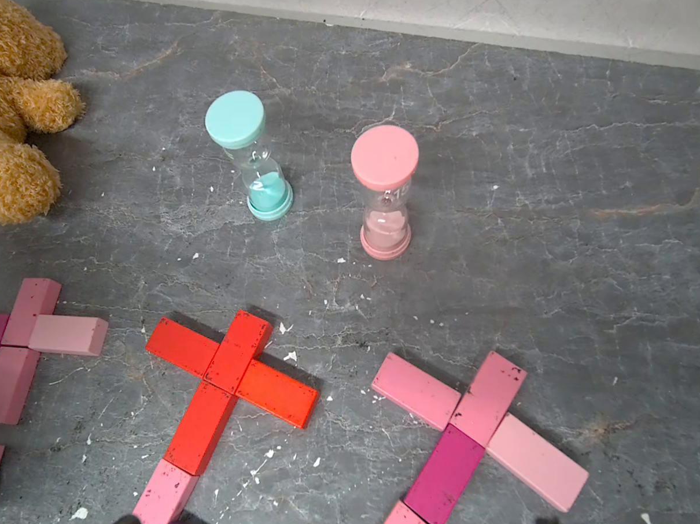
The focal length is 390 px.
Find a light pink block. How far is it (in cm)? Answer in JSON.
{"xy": [519, 447], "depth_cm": 26.4}
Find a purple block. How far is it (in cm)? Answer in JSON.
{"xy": [442, 480], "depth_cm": 26.4}
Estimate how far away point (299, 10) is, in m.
0.471
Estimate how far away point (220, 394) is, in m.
0.301
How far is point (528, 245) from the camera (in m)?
0.325
